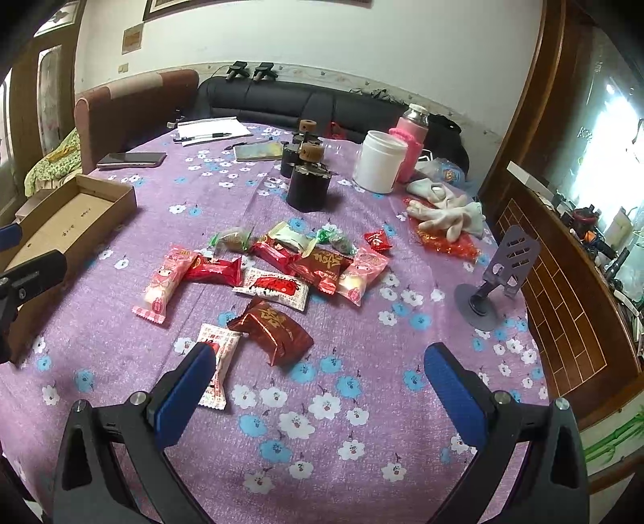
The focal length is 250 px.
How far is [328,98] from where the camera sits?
1214 millimetres

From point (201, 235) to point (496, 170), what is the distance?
167.1 cm

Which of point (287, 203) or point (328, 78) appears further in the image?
point (328, 78)

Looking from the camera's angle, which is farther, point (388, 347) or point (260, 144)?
point (260, 144)

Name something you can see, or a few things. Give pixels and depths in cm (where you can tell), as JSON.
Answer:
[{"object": "pink flask", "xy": [411, 141], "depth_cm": 44.1}, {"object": "white packet", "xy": [219, 363]}, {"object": "dark red packet", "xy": [274, 333], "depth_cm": 18.8}, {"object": "white jar", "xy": [378, 161], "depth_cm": 41.1}, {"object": "tray", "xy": [77, 218]}, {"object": "phone stand", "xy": [499, 274], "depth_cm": 25.3}]

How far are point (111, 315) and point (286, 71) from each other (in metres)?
1.769

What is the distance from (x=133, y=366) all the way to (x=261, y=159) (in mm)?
444

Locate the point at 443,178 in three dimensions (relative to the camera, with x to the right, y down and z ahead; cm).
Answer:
(59.4, -44.5, 102.9)

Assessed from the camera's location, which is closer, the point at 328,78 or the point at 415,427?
the point at 415,427

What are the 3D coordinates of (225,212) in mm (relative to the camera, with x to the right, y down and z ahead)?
(-133, -83, 323)

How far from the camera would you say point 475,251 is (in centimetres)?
34.2

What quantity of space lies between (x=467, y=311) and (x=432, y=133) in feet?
4.539

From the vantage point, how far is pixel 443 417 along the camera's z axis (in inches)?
7.16

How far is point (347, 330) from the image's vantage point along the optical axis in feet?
0.776

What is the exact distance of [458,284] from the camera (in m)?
0.319

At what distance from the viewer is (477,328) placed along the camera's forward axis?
0.888ft

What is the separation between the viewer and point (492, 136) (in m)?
1.263

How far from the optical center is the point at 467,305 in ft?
0.968
